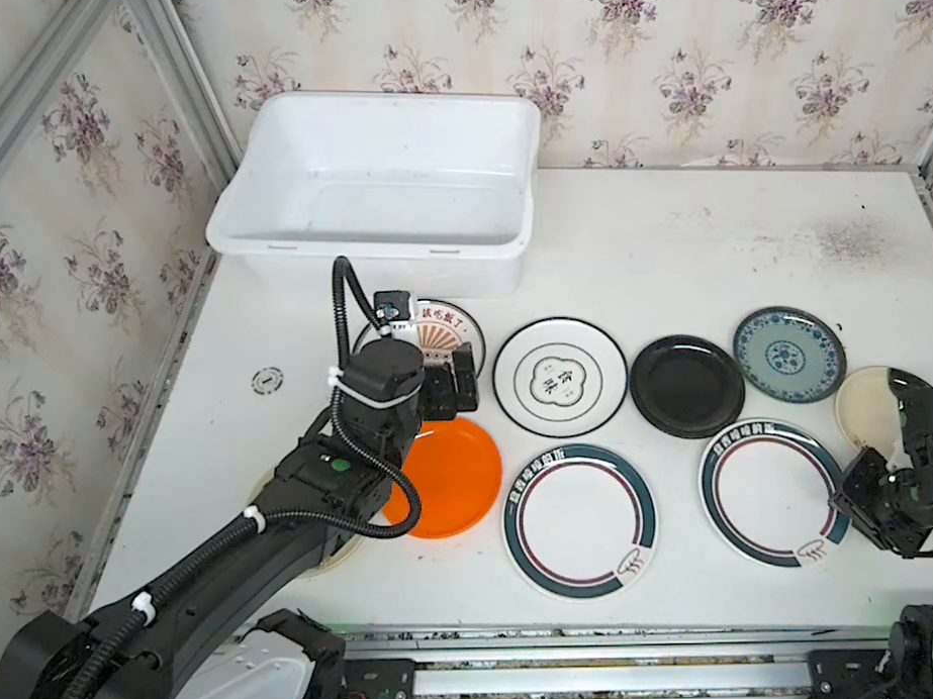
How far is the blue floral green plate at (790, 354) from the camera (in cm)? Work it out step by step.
Edge pixels: (739, 324), (841, 385)
Actual span: about 15.3 cm
Span in the image = sqrt((841 - 739)^2 + (385 - 324)^2) = 119 px
Focal length: about 740 px
Depth = focal length * actual span / span in the image = 740 * 15.3 / 119 = 95.1 cm
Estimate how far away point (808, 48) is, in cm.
113.7
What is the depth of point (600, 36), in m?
1.13
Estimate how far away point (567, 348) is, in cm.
101.0
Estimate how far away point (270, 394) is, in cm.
96.3
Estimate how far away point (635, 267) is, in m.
1.11
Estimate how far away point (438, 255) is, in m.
0.93
